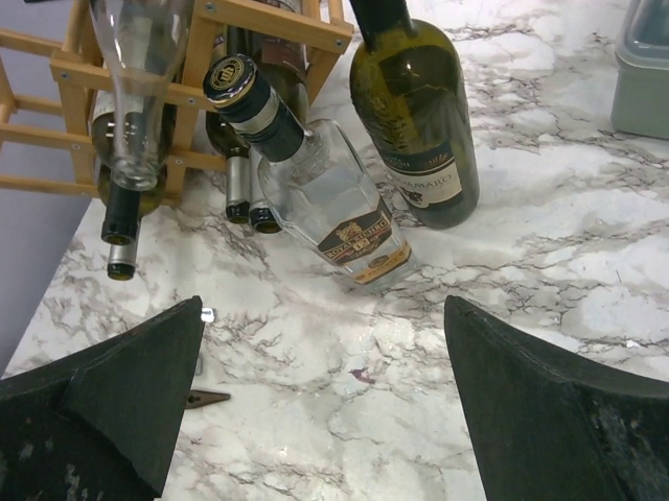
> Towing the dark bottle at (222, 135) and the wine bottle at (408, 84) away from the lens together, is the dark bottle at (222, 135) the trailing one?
no
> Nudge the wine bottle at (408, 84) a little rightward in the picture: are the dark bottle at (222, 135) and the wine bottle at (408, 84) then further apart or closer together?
further apart
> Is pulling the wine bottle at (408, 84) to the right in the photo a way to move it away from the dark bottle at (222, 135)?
yes
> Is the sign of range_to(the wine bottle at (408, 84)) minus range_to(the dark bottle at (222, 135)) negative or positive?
negative
